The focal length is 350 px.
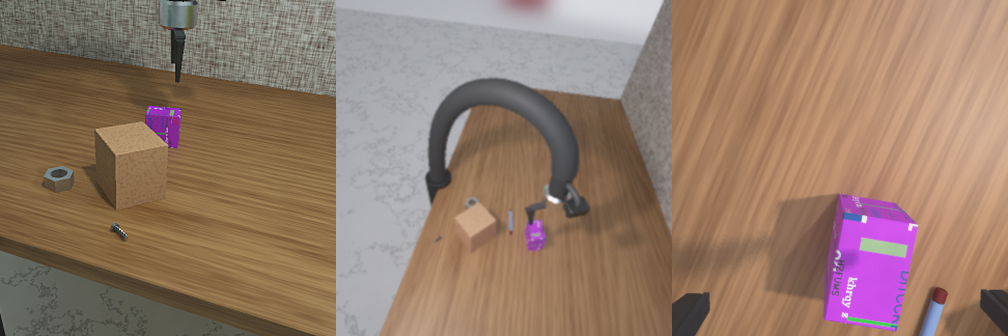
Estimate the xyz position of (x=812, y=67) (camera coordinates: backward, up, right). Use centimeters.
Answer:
(-24.1, 6.9, -1.9)

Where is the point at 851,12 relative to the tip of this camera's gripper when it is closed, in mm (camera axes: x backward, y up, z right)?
(-116, 150, 6)

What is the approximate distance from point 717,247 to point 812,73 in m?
0.139

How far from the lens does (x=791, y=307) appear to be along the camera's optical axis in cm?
25.6

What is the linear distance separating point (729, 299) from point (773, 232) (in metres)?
0.059

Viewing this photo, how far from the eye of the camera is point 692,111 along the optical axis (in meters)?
0.240

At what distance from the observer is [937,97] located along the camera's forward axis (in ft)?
0.807

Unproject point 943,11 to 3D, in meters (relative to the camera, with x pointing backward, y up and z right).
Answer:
(-0.241, 0.106, 0.070)

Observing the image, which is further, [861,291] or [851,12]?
[851,12]

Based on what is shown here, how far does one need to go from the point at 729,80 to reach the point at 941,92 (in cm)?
14.5

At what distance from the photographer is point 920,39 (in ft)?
0.794

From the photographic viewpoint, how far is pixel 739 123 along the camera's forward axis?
0.242 meters

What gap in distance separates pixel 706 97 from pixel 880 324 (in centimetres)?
18.1

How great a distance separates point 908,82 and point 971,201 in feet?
0.312

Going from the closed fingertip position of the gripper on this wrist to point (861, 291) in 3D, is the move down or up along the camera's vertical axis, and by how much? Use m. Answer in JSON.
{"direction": "down", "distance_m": 0.021}

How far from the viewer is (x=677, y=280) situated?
0.251 m

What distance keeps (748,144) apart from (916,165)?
0.118 m

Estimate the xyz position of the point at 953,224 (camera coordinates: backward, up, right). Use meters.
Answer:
(-0.255, -0.040, 0.081)

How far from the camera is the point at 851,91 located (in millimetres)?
243

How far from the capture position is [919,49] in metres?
0.242

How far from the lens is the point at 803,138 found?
245mm
